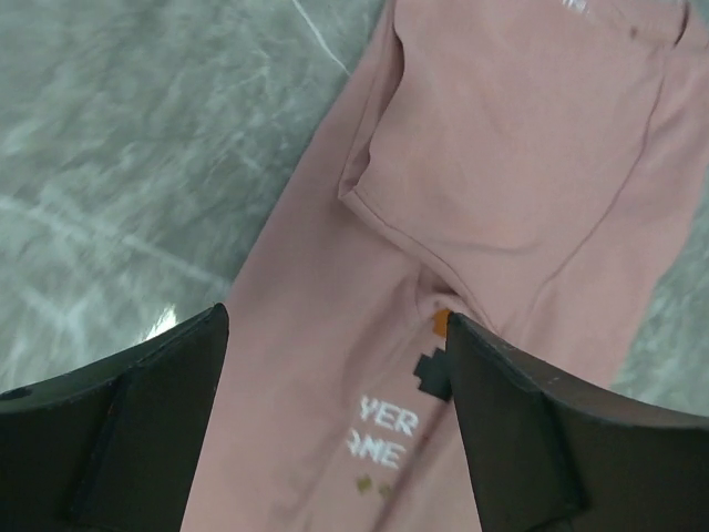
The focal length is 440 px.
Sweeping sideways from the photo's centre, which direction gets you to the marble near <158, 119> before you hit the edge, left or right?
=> left
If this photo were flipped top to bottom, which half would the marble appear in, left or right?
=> left
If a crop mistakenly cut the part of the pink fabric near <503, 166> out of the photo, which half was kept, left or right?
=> left
